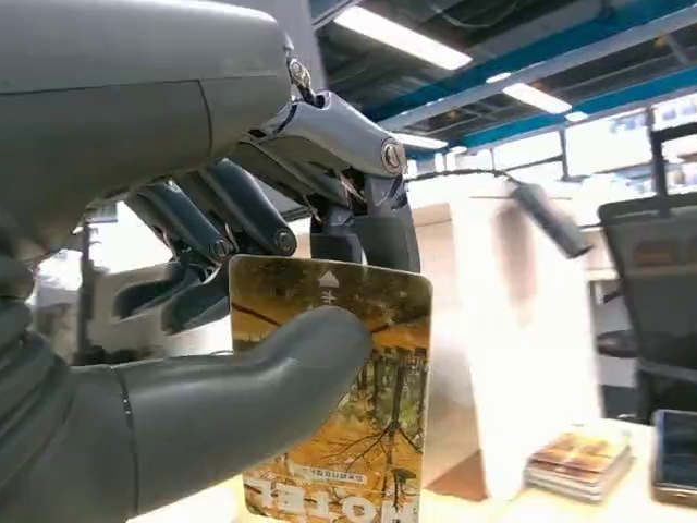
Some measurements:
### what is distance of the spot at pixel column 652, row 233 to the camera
Seen from the camera, the spot at pixel column 652, row 233 lies at a depth of 94.1 cm.

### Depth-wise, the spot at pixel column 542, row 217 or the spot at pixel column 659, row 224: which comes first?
Of the spot at pixel column 659, row 224 and the spot at pixel column 542, row 217, the one nearer the lens is the spot at pixel column 542, row 217.

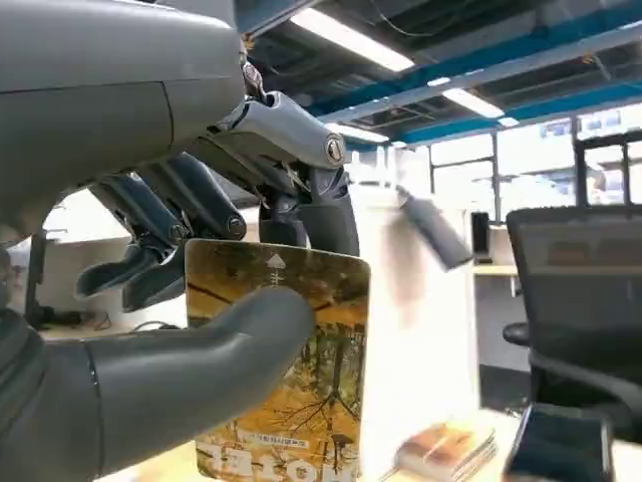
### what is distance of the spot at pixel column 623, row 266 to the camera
Seen from the camera, the spot at pixel column 623, row 266 lies at a depth of 97.2 cm.

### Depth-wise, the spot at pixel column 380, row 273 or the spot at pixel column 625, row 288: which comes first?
Of the spot at pixel column 625, row 288 and the spot at pixel column 380, row 273, the one nearer the lens is the spot at pixel column 380, row 273.

